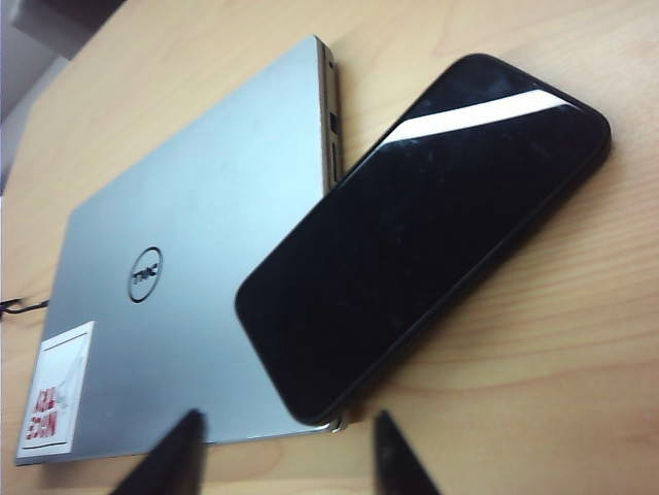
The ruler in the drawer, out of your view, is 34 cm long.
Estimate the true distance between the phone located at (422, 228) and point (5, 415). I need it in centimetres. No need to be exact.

48

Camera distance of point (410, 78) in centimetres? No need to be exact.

25

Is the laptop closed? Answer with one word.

Yes

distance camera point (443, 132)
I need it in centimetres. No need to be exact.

20

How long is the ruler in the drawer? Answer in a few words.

34 cm long

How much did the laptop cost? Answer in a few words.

I can't tell from the photo.

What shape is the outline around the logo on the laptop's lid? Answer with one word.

Circle

